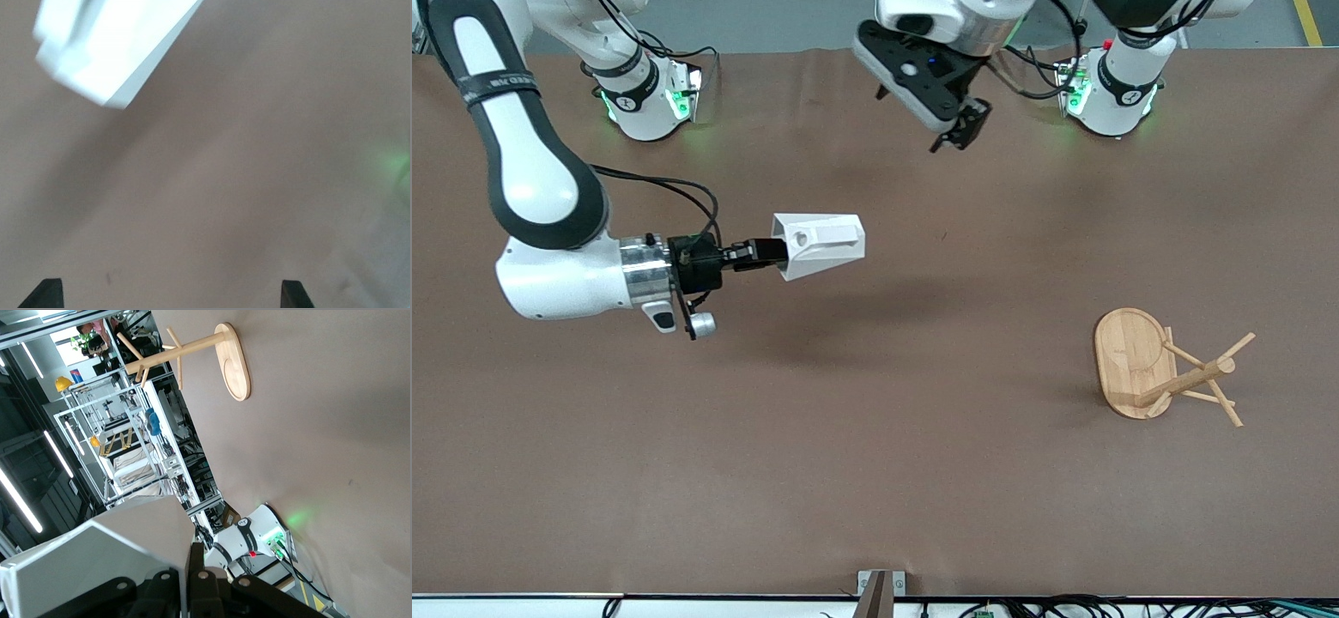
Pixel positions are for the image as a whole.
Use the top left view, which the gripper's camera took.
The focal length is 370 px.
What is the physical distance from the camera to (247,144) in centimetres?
66.6

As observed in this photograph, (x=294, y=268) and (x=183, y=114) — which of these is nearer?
(x=183, y=114)

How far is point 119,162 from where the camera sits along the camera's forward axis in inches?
23.74

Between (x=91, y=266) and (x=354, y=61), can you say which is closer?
(x=91, y=266)

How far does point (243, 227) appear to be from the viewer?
2.171 feet

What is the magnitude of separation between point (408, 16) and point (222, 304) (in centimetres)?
68.1

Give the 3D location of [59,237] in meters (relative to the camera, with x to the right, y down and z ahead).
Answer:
(-0.229, 0.132, 0.574)

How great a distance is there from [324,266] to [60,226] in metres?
0.49

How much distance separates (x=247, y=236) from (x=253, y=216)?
0.121 ft

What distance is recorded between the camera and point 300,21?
69.9cm

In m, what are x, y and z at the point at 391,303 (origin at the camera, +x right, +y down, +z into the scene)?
(0.380, 0.305, 0.753)

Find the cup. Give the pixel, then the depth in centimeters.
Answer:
(126,14), 25.4 centimeters

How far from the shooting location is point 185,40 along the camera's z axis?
636 mm

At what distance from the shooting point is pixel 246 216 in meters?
0.66

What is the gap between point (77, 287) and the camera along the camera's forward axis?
580 mm

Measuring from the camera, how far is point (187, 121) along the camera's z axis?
0.64 m

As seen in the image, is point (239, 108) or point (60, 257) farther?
point (239, 108)

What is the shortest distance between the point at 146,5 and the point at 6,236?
0.46 metres
